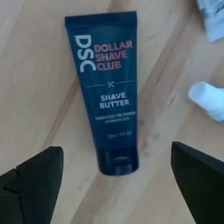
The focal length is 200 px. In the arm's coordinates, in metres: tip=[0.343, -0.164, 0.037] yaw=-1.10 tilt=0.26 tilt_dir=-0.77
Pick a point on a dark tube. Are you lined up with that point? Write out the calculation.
Dark tube: at (107, 87)
Going straight down, the gripper lands at: (107, 137)
Error right in the picture ≈ 0.002 m
Error up in the picture ≈ 0.030 m
Picture right, in the arm's axes = (cos(yaw), sin(yaw)) = (cos(-1.10), sin(-1.10)) = (0.454, -0.891)
Picture up, in the arm's axes = (-sin(yaw), cos(yaw)) = (0.891, 0.454)
Move = error right * picture right + error up * picture up = 0.002 * (0.454, -0.891) + 0.030 * (0.891, 0.454) = (0.028, 0.012) m
New position = tip + move = (0.343, -0.164) + (0.028, 0.012) = (0.371, -0.152) m
Length of the move = sqrt(0.028^2 + 0.012^2) = 0.030 m
Lined up (within 0.02 m)? 0.030 >= 0.02, so no
